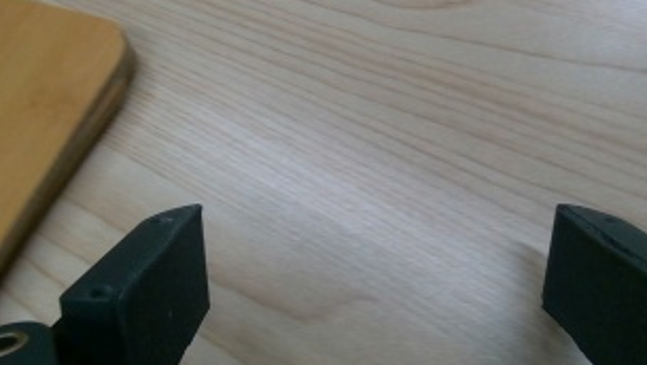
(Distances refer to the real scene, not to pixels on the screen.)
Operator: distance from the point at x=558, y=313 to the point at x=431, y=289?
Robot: Roughly 27 millimetres.
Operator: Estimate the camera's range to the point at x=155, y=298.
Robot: Roughly 71 millimetres.
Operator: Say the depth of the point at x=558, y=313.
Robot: Roughly 93 millimetres.
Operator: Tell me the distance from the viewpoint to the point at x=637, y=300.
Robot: Roughly 66 millimetres.
